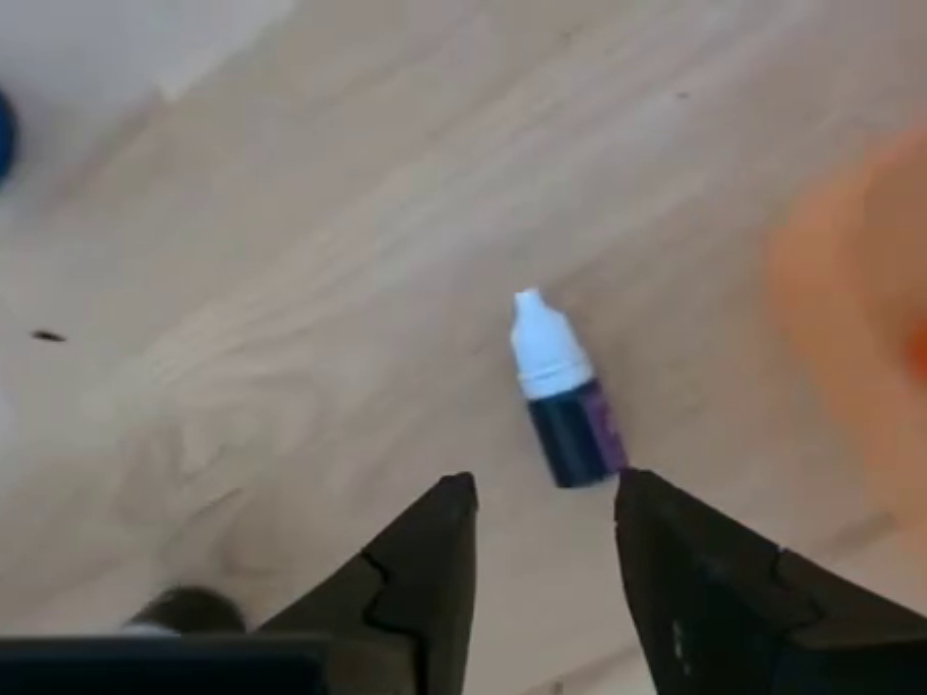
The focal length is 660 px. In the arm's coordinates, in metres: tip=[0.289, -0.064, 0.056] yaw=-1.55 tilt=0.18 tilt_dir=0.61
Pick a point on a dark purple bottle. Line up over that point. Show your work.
Dark purple bottle: at (566, 413)
Where the gripper would land: (544, 408)
Offset right in the picture ≈ 0.005 m
Offset up in the picture ≈ -0.001 m
Picture right, in the arm's axes = (cos(yaw), sin(yaw)) = (cos(-1.55), sin(-1.55)) = (0.021, -1.000)
Picture up, in the arm's axes = (-sin(yaw), cos(yaw)) = (1.000, 0.021)
Move = offset right * picture right + offset up * picture up = 0.005 * (0.021, -1.000) + (-0.001) * (1.000, 0.021) = (-0.001, -0.005) m
Target = tip + move = (0.289, -0.064) + (-0.001, -0.005) = (0.288, -0.069) m
Length of the move = sqrt((-0.001)^2 + (-0.005)^2) = 0.005 m
Lined up before the move (within 0.02 m)? 0.005 < 0.02, so yes
